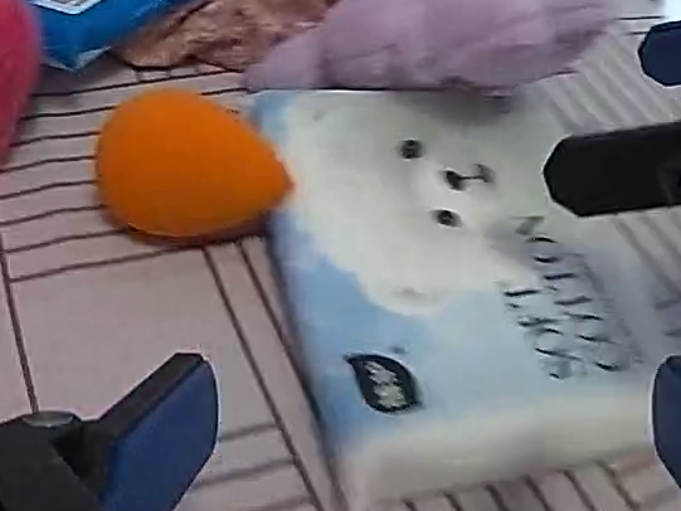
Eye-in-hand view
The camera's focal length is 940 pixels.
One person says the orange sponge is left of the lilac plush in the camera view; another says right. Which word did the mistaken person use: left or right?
right
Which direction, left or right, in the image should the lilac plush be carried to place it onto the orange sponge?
left
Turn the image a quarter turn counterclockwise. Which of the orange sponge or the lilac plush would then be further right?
the orange sponge
